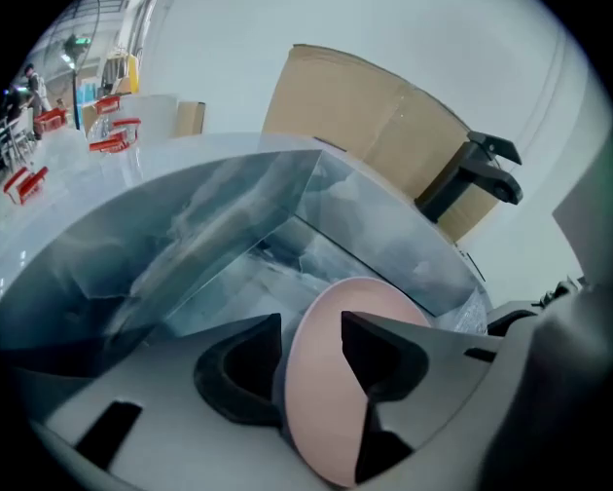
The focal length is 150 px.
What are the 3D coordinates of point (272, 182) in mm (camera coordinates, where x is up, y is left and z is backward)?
(62, 33, -136)

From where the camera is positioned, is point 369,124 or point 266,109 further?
point 266,109

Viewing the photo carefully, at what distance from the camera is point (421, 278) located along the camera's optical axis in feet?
0.726

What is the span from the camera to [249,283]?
0.157m

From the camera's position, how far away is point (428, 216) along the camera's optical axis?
201 mm

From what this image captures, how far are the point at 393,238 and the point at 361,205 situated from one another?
74mm

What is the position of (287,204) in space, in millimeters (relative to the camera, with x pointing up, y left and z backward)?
(61, 28, -209)

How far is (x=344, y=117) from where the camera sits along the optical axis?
24.5cm

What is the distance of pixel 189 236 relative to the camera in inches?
3.23

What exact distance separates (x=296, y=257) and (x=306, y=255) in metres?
0.019

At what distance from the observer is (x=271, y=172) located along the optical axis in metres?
0.124

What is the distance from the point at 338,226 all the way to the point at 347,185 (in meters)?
0.071

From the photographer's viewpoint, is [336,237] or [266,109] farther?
[266,109]

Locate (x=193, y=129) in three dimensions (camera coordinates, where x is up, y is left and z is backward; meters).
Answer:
(0.490, 0.479, -0.428)

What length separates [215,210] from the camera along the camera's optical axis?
0.092 m

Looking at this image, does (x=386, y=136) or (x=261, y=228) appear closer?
(x=261, y=228)

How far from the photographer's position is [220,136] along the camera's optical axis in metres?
0.089

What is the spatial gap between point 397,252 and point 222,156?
0.258m

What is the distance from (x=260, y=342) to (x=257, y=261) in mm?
124

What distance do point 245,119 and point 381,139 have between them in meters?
0.390

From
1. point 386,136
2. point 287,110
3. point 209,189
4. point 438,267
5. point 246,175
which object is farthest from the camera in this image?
point 287,110

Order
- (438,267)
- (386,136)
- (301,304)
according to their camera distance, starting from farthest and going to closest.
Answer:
1. (386,136)
2. (438,267)
3. (301,304)

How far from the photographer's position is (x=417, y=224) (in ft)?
0.602
